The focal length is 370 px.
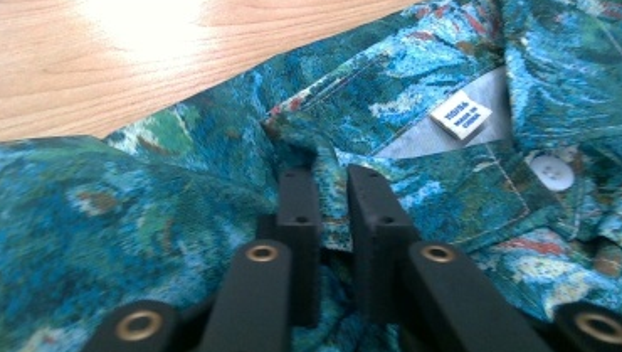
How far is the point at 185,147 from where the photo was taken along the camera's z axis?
104 millimetres

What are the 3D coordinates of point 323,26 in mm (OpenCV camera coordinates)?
(6, -70, 171)

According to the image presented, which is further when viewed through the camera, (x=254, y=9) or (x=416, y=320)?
(x=254, y=9)

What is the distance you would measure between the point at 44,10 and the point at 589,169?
0.723 ft

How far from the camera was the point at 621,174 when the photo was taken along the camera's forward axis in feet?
0.36

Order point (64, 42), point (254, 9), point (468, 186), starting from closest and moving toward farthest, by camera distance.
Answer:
1. point (468, 186)
2. point (64, 42)
3. point (254, 9)

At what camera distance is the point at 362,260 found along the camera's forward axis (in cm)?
8.1

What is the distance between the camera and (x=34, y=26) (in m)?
0.15

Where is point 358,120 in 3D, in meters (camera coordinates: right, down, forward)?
(0.014, -0.017, 0.111)

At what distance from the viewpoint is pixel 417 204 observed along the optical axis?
0.319 feet

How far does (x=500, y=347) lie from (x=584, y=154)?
0.09 m

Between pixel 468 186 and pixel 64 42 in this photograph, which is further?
pixel 64 42

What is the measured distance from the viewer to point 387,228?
2.93 inches

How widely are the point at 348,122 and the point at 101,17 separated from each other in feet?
0.42

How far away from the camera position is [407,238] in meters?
0.08

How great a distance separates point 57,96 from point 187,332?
0.388 feet

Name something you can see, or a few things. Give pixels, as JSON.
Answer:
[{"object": "button", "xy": [552, 170]}, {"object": "shirt", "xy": [152, 218]}]

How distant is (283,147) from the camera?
109 millimetres
